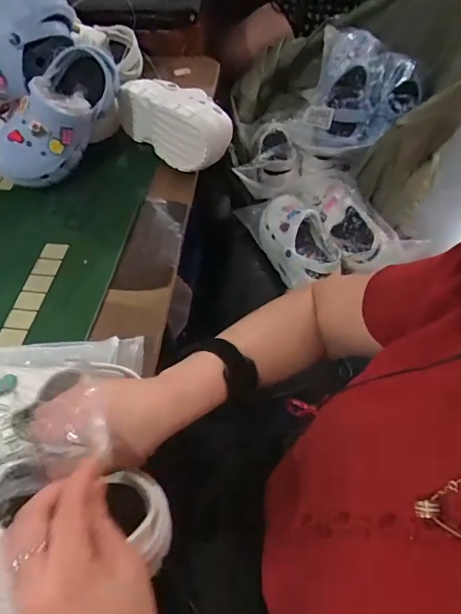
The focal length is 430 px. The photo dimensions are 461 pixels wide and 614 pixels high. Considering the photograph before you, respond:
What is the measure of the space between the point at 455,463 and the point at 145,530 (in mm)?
232

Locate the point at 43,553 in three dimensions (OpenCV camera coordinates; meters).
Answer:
(-0.114, 0.150, 0.262)

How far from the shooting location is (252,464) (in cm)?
50.7

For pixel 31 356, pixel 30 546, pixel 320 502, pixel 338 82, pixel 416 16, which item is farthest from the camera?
pixel 416 16

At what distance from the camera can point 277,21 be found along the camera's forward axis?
1.292 meters

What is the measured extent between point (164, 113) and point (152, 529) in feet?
2.004

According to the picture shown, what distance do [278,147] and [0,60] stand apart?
0.585 metres

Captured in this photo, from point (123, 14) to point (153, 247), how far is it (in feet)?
2.247

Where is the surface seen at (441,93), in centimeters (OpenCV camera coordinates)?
(37.6, -38.0, 76.8)

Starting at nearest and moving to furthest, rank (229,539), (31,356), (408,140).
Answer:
(229,539) < (31,356) < (408,140)

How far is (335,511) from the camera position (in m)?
0.298

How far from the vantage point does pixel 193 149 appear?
698 mm

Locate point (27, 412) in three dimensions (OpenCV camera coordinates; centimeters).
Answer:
(-16.5, 8.6, 35.0)

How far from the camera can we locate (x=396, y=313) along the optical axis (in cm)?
34.5

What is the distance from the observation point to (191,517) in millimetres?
472

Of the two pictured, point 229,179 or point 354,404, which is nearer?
point 354,404

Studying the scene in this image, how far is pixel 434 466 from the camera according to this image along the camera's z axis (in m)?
0.256

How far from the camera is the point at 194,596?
421 millimetres

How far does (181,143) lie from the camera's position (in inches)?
28.03

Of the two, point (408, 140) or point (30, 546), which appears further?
point (408, 140)

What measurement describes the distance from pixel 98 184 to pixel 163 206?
0.154 metres

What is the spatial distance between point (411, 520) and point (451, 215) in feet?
6.529

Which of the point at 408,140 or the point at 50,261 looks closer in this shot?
the point at 50,261
